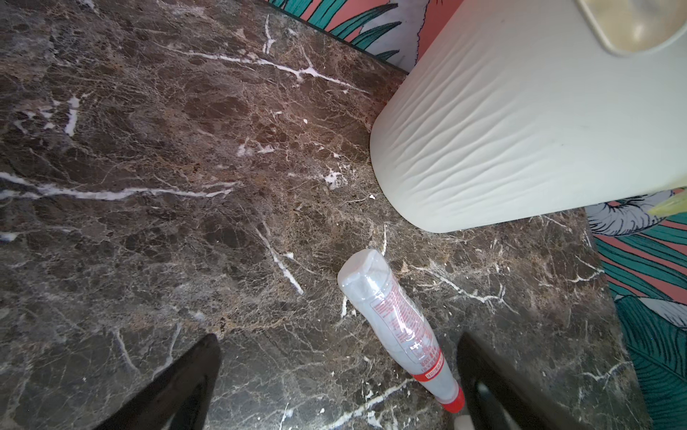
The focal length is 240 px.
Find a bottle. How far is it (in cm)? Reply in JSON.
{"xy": [368, 284], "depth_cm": 23.7}
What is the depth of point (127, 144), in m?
0.23
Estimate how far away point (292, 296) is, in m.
0.26
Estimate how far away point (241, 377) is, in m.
0.22
